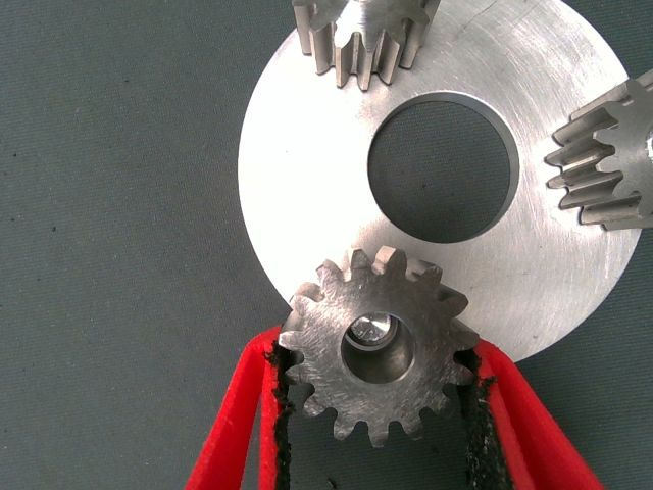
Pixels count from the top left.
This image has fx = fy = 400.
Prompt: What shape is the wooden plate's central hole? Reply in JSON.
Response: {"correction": "the plate is metal, not wooden", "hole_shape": "round"}

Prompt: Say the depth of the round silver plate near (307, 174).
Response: Approx. 13.0 centimetres

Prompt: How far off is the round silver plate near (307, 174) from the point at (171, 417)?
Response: Approx. 9.5 centimetres

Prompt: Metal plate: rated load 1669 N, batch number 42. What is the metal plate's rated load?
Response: The metal plate's rated load is 1669 N.

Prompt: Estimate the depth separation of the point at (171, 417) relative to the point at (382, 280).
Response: Approx. 5.7 centimetres

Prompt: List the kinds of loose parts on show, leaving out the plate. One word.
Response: Gears

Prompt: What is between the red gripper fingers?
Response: A metal gear is between the red gripper fingers.

